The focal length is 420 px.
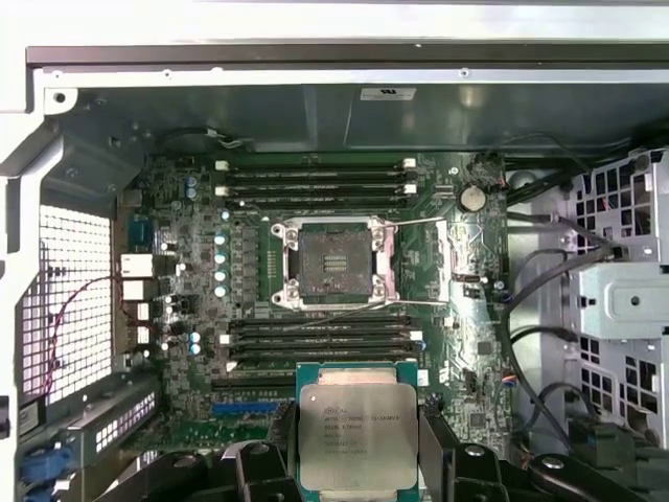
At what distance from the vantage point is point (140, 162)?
0.292 m

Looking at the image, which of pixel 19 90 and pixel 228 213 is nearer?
pixel 19 90

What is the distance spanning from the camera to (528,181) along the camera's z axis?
0.363m

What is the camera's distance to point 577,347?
35.1 cm

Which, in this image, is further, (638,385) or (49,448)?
(638,385)

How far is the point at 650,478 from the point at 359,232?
0.838 ft

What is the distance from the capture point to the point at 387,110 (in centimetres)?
25.8

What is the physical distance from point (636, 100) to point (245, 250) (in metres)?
0.280

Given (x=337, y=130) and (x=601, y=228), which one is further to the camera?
(x=601, y=228)

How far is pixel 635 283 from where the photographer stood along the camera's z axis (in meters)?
0.262

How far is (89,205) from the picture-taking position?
10.71 inches

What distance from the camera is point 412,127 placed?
11.31 inches

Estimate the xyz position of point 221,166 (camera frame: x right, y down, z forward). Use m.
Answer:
(-0.087, -0.070, 0.321)

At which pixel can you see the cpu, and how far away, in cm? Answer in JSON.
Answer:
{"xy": [358, 438], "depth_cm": 15.0}

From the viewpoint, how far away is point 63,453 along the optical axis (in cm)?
21.7

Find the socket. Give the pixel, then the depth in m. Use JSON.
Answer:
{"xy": [332, 255], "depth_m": 0.337}

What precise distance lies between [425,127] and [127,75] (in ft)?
0.616

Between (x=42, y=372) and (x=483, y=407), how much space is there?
31.0cm

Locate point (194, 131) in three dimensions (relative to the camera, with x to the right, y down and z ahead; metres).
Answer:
(-0.096, -0.087, 0.287)
